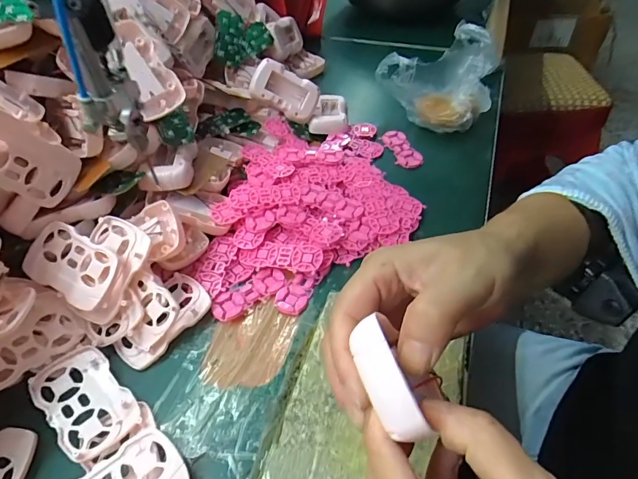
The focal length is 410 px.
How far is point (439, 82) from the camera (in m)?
0.519
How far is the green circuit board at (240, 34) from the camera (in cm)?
58.6
